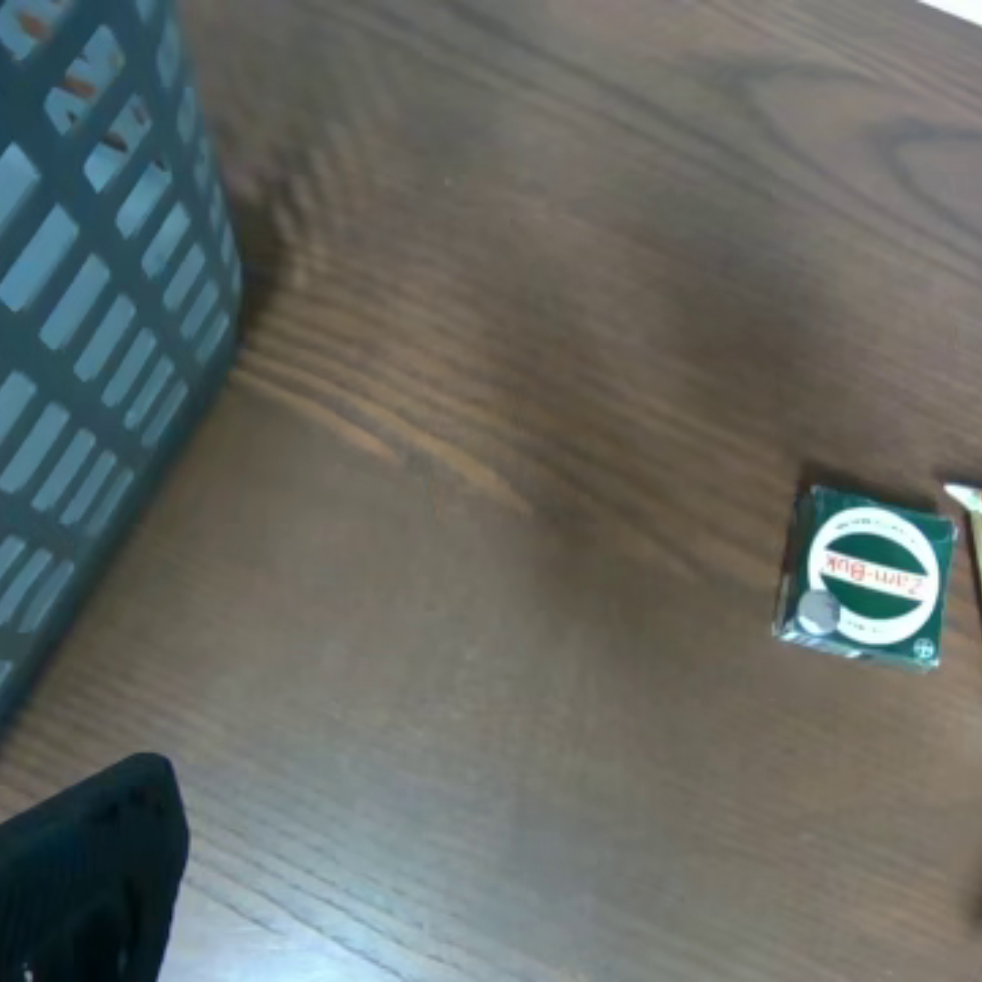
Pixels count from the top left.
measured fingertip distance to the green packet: 0.285 metres
